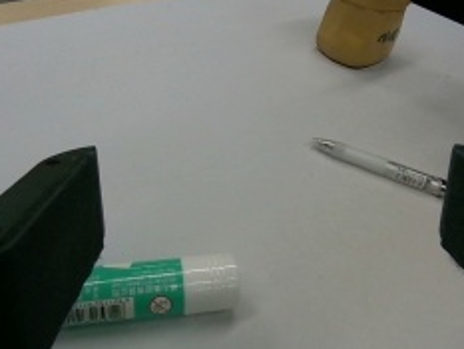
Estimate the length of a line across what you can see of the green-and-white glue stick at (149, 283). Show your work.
Real size ≈ 2.4 cm
Endpoints: (147, 261), (153, 317)
Size in pixels = √((153 − 147)² + (317 − 261)²) = 56 px
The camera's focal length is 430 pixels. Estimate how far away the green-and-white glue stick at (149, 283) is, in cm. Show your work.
Distance = focal length × real size ÷ size in pixels = 430 × 2.4 ÷ 56 = 18.4 cm
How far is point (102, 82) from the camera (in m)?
0.347
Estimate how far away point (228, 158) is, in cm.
29.6
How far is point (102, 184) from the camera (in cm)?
26.2
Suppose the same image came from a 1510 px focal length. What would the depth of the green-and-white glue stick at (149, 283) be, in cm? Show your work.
Distance = focal length × real size ÷ size in pixels = 1510 × 2.4 ÷ 56 = 64.7 cm
